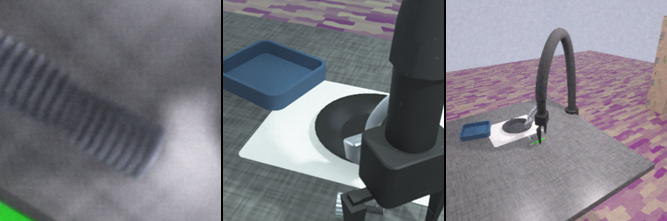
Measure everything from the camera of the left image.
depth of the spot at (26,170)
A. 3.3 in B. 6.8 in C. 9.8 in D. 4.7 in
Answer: A.
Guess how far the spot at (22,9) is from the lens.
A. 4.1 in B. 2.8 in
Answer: B.
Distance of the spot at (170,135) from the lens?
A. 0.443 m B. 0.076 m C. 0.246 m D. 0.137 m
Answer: B.
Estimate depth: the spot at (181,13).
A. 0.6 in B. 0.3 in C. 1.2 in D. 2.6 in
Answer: D.
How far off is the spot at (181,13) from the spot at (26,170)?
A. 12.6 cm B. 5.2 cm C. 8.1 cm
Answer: B.
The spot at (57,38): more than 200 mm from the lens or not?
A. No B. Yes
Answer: A.
